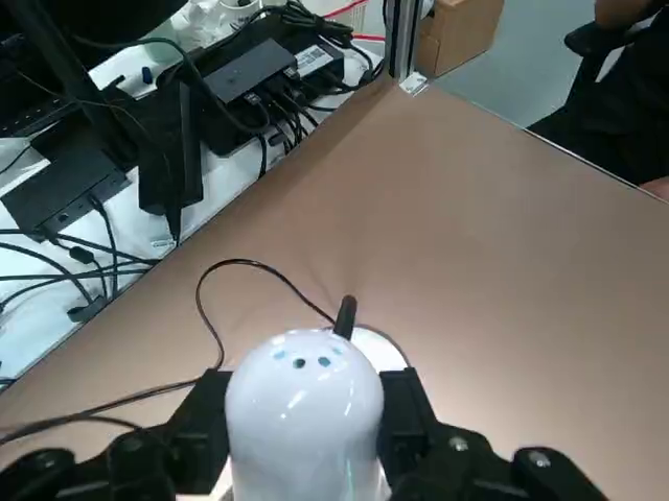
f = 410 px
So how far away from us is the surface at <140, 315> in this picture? Approximately 49.2 cm
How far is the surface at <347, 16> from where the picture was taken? Approximately 172.4 cm
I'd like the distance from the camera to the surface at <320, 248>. Approximately 52.8 cm
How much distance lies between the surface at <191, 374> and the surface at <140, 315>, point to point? Approximately 10.4 cm
